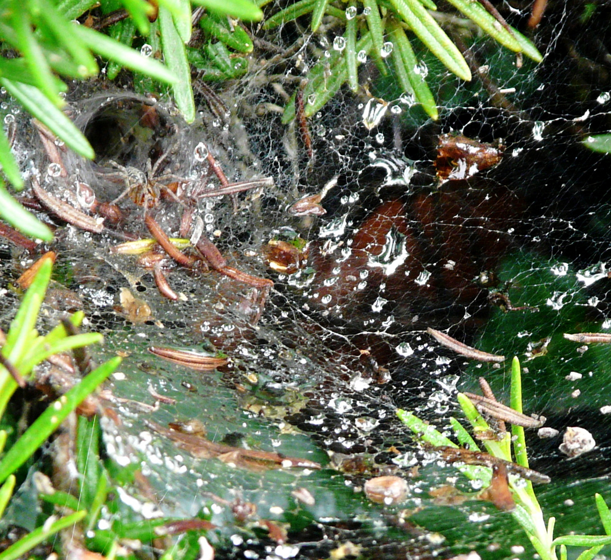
Query: Tell me if the narrow green leaf at (177, 65) is beyond 10 in from the camera. Answer yes or no.
Result: No
Query: Which would the camera see as farther away: the surface at (441, 252) or the dry plant stem at (502, 411)?
Result: surface at (441, 252)
Query: What depth does the camera see the brown twig at (463, 347) at? (Unit: inches) Digits only.
Result: 5.8
Query: Next: the spider or the curved dead needle at (230, 452), which is closer to the camera?
Result: curved dead needle
Query: Camera-to-surface at (551, 25) range? (Unit: inches) Digits only.
Result: 5.7
Query: Measure the straight-line distance from the narrow green leaf at (177, 65) to the dry plant stem at (502, 411). (Unit: inches) Digits only.
Result: 3.5
